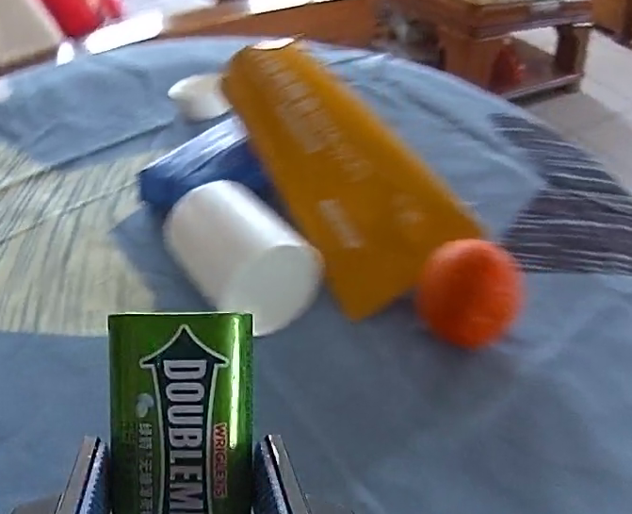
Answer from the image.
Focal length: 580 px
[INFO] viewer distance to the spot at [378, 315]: 24.0 centimetres
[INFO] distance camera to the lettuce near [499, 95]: Not in the image
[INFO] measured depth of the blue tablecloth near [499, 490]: 17.8 centimetres
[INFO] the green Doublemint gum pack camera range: 10.3 centimetres
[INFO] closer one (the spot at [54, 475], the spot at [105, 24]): The spot at [54, 475]
